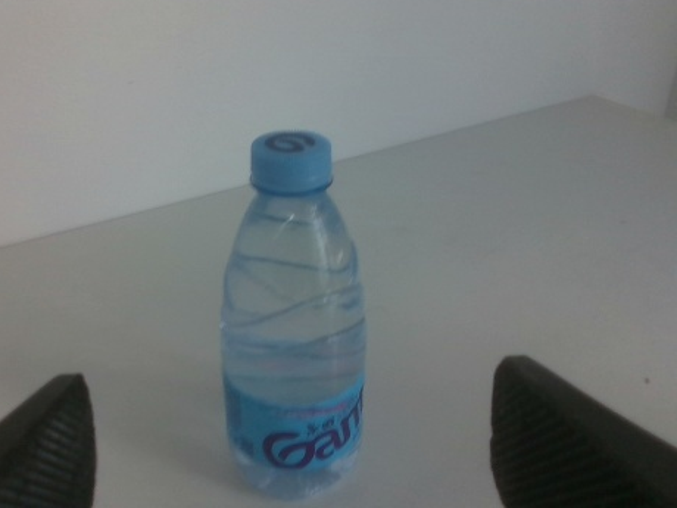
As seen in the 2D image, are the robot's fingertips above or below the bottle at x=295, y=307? Below.
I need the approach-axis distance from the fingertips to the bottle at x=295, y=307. 12.6 centimetres.
